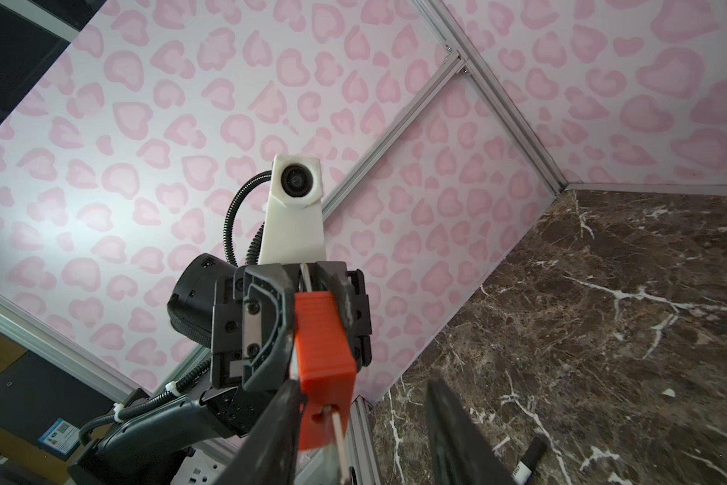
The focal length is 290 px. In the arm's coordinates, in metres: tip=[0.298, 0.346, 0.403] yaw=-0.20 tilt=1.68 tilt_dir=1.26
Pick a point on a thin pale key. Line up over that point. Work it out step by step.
Thin pale key: at (337, 434)
Going straight down, the gripper lands: below the image
Gap right in the image ≈ -0.016 m
Gap up in the image ≈ -0.001 m
Image right, in the arm's axes = (cos(yaw), sin(yaw)) = (cos(-0.20), sin(-0.20)) = (0.980, -0.199)
Image up, in the arm's axes = (-sin(yaw), cos(yaw)) = (0.199, 0.980)
Move = gap right · image right + gap up · image up = -0.016 · (0.980, -0.199) + (-0.001) · (0.199, 0.980) = (-0.016, 0.002) m
New position = tip + move = (0.298, 0.346) + (-0.016, 0.002) = (0.282, 0.348) m
Length of the move = √((-0.016)² + 0.002²) = 0.016 m
Lined up before moving (within 0.02 m)? 0.016 < 0.02, so yes
